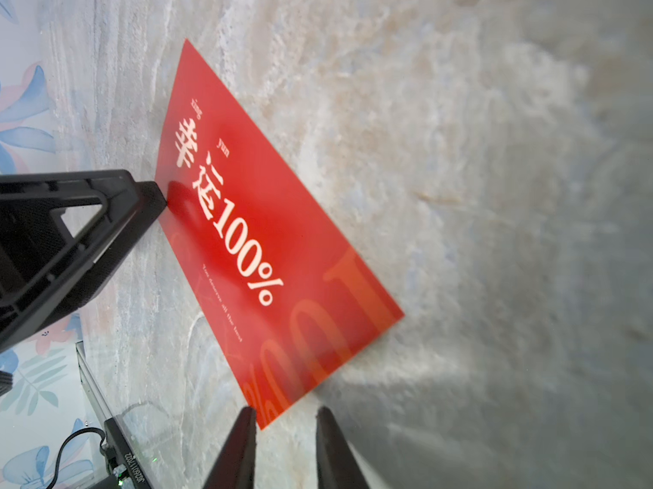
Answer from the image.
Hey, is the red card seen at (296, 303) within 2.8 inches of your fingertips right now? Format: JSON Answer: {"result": true}
